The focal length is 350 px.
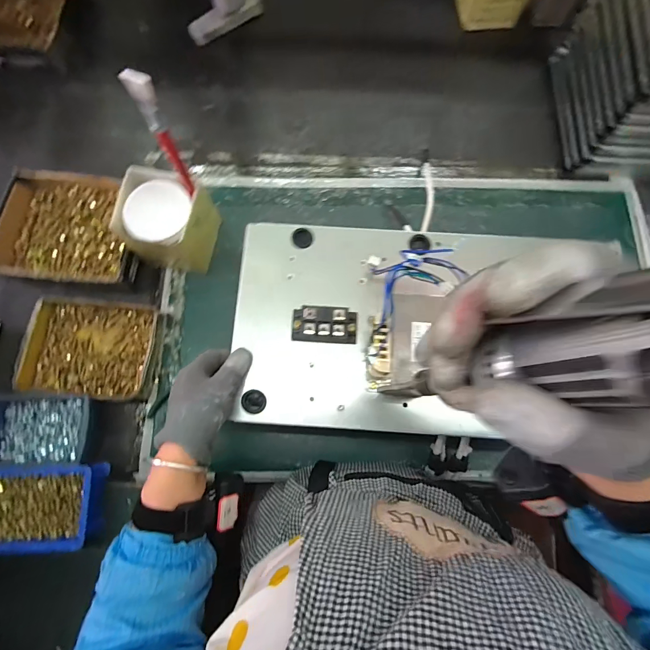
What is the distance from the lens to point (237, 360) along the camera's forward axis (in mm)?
412

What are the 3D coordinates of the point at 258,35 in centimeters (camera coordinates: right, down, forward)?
(-13.7, -59.8, 73.2)

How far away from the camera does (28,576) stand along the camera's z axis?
508mm

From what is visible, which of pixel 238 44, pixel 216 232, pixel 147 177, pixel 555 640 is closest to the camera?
pixel 555 640

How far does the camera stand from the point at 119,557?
0.317 meters

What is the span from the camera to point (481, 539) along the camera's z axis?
0.299 metres

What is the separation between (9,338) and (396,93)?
80.1 cm

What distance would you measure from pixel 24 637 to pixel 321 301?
0.621 m

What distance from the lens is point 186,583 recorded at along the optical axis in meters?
0.324

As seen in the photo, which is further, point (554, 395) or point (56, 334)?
point (56, 334)

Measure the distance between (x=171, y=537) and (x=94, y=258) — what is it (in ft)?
1.441

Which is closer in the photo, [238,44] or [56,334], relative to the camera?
[56,334]

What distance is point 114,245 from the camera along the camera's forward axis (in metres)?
0.584

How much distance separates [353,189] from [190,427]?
1.580ft

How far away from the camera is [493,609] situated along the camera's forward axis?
8.46 inches

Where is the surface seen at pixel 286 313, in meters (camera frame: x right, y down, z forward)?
(-0.049, -0.014, 0.443)

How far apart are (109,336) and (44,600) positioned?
39.1 centimetres

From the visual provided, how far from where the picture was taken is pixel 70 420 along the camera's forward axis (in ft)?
1.643

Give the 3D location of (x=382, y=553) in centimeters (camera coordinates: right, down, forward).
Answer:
(4.1, 16.4, 25.3)

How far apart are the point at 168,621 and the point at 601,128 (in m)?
0.848

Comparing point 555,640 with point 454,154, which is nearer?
point 555,640

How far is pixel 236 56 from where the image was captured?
71.5cm

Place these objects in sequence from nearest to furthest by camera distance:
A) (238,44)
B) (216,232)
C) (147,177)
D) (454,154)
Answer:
(147,177), (216,232), (454,154), (238,44)
